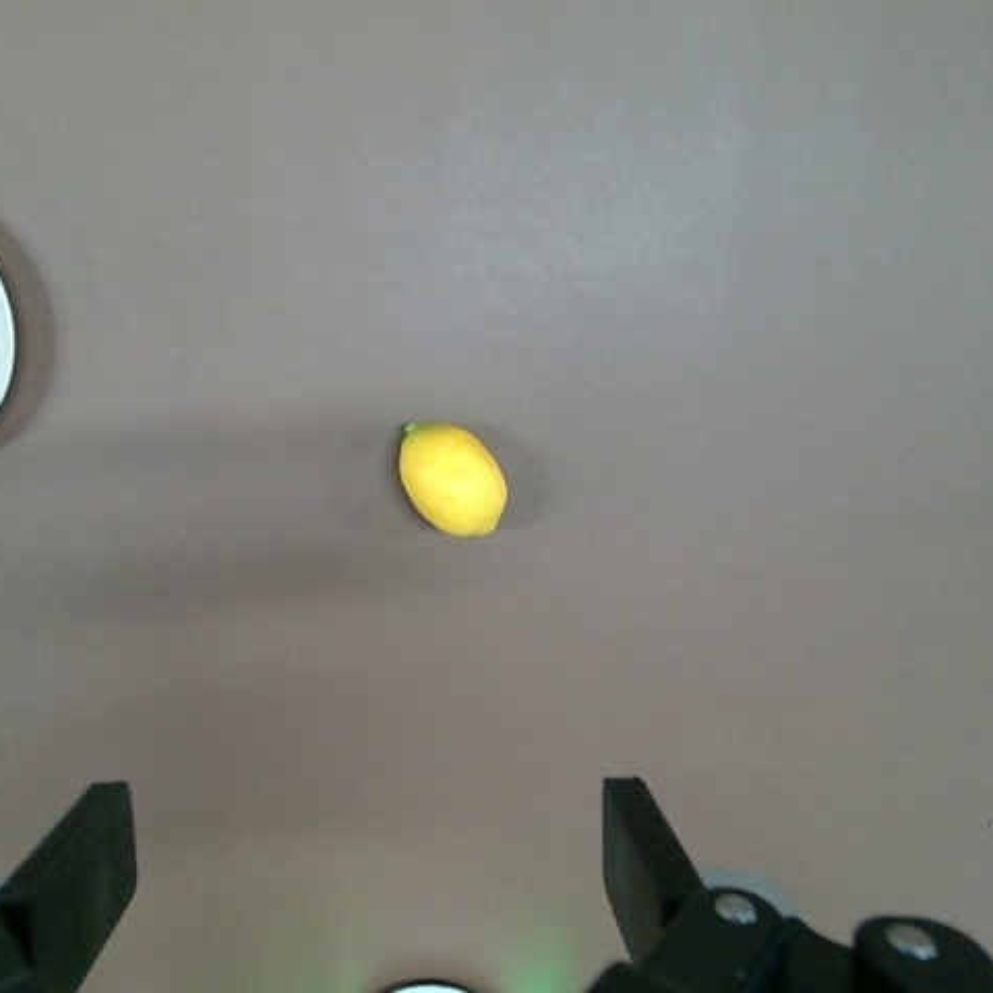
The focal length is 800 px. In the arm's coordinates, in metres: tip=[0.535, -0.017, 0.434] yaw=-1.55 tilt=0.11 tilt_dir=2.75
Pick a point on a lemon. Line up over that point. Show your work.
Lemon: pixel (452, 476)
Where the gripper would land: (424, 469)
Error right in the image: about 0.018 m
Error up in the image: about -0.003 m
Image right, in the arm's axes = (cos(yaw), sin(yaw)) = (cos(-1.55), sin(-1.55)) = (0.021, -1.000)
Image up, in the arm's axes = (-sin(yaw), cos(yaw)) = (1.000, 0.021)
Move = error right * image right + error up * image up = 0.018 * (0.021, -1.000) + (-0.003) * (1.000, 0.021) = (-0.003, -0.018) m
Goal = tip + move = (0.535, -0.017) + (-0.003, -0.018) = (0.532, -0.035) m
Length of the move = sqrt((-0.003)^2 + (-0.018)^2) = 0.018 m
Lined up before the move (within 0.02 m)? 0.018 < 0.02, so yes
